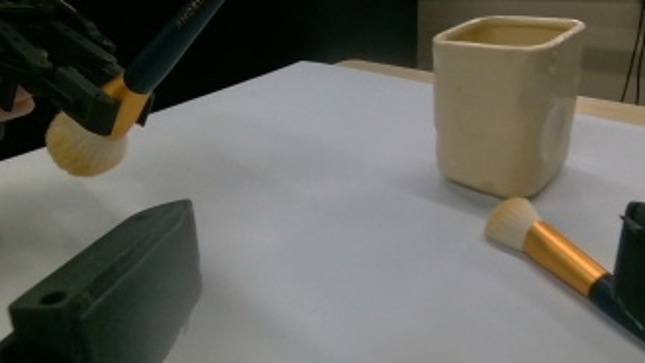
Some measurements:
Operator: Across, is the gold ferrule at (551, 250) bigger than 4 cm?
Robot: Nope.
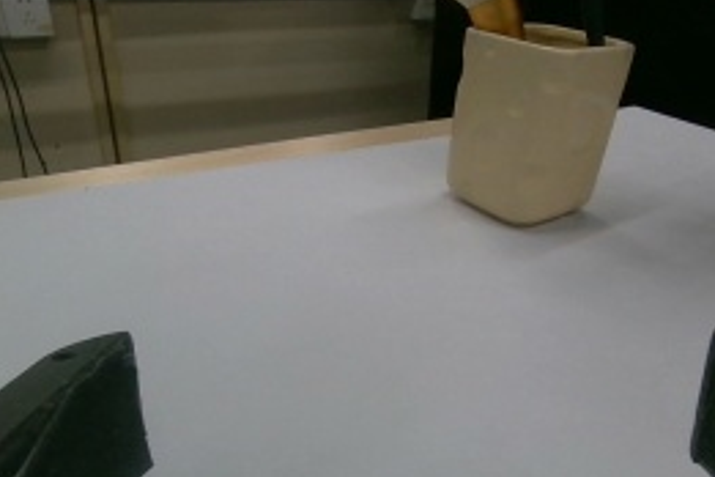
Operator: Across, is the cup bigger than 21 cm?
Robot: Nope.
